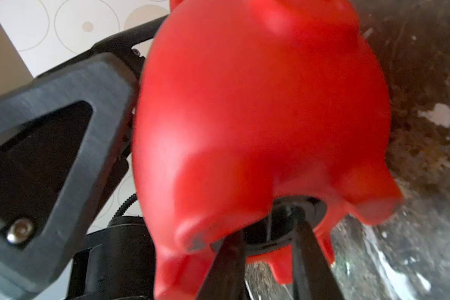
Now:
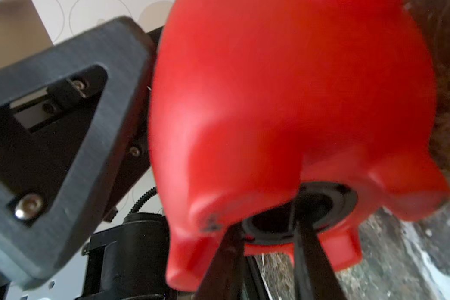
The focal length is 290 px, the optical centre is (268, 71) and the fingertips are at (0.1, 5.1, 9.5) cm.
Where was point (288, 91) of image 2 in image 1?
[260, 122]
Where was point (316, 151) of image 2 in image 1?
[287, 171]
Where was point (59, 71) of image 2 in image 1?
[43, 106]
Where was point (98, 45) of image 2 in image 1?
[82, 83]
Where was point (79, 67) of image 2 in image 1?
[63, 103]
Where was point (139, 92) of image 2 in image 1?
[123, 121]
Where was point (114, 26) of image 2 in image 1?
[97, 65]
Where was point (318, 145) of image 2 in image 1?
[288, 166]
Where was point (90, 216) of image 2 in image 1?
[80, 232]
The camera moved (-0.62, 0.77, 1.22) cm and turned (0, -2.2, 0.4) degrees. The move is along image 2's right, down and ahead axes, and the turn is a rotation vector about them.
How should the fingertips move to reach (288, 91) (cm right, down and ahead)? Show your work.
In image 1: (260, 122)
Lens distortion: small, but non-square pixels can throw off triangulation
Depth by eye ≈ 7.1 cm
Right of the camera = (x - centre x) · depth / focal length = (288 - 268) · 7.1 / 290 = 0.5 cm
Down from the camera = (y - centre y) · depth / focal length = (91 - 71) · 7.1 / 290 = 0.5 cm
Offset = (right, down, depth) - fingertips = (0.5, 0.5, 7.1) - (0.1, 5.1, 9.5) = (0.4, -4.6, -2.4) cm
Between the fingers? no
